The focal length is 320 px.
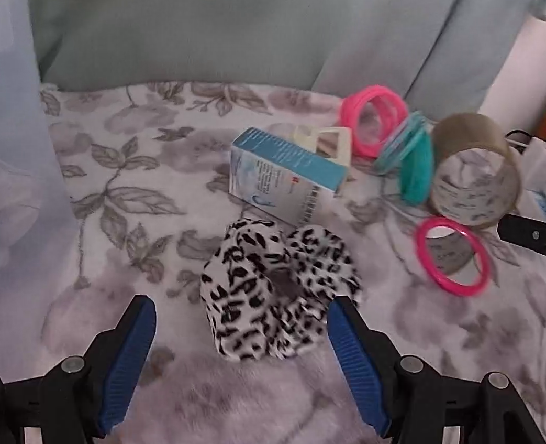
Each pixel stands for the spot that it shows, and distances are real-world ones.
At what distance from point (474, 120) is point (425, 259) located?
0.391ft

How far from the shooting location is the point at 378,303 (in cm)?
18.6

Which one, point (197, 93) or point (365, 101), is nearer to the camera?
point (365, 101)

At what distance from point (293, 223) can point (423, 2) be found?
233 mm

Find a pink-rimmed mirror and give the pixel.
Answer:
[452,257]

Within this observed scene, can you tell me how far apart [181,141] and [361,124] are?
0.179 metres

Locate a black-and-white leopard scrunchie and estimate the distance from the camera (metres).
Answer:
(277, 299), 0.147 metres

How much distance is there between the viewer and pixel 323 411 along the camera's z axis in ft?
0.461

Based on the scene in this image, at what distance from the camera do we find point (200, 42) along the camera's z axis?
270mm

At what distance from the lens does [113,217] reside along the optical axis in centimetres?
19.4

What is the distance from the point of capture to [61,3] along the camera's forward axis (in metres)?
0.225

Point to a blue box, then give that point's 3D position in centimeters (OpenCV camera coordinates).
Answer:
(282, 173), at (0.6, -2.8, 18.5)

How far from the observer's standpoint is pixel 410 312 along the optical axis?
0.605 feet

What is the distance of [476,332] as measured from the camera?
18.0 cm

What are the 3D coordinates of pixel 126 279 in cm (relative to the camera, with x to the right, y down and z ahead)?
(-8.3, 3.3, 16.9)

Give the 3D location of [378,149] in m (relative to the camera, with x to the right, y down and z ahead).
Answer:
(0.097, -0.065, 0.276)

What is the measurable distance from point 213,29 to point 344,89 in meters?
0.145

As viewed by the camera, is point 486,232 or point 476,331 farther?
point 486,232

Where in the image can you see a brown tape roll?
(476, 177)

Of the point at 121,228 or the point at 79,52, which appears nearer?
the point at 121,228

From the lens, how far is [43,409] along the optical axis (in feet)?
0.162
